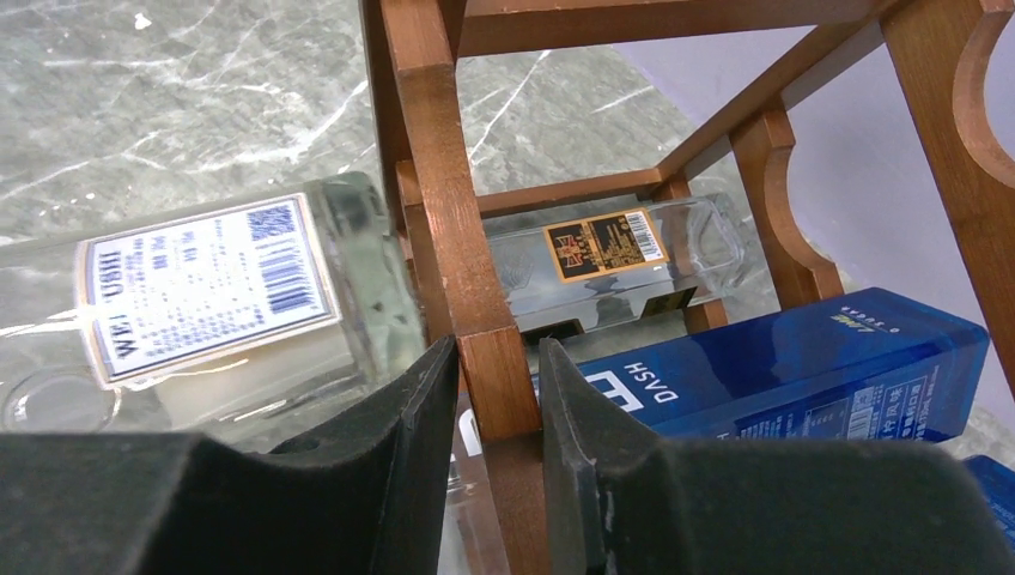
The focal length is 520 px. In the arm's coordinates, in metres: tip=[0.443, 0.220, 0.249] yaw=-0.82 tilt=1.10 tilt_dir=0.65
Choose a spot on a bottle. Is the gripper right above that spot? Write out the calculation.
Bottle: at (603, 270)
Where the gripper would land: (497, 350)
Error right in the picture ≈ 0.090 m
Error up in the picture ≈ 0.065 m
Picture right, in the arm's axes = (cos(yaw), sin(yaw)) = (cos(-0.82), sin(-0.82)) = (0.682, -0.731)
Picture up, in the arm's axes = (-sin(yaw), cos(yaw)) = (0.731, 0.682)
Move = error right · picture right + error up · picture up = 0.090 · (0.682, -0.731) + 0.065 · (0.731, 0.682) = (0.109, -0.021) m
New position = tip + move = (0.443, 0.220) + (0.109, -0.021) = (0.552, 0.199) m
Distance to move = √(0.109² + (-0.021)²) = 0.111 m
Lined up (within 0.02 m)? 0.111 ≥ 0.02, so no
